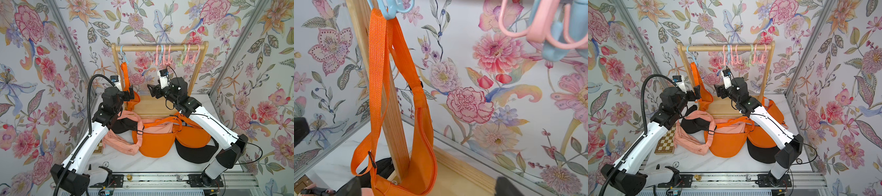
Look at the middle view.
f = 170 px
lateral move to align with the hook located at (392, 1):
5.0 cm left.
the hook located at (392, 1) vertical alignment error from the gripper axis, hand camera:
8.1 cm up.
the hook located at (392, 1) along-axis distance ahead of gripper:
19.5 cm.
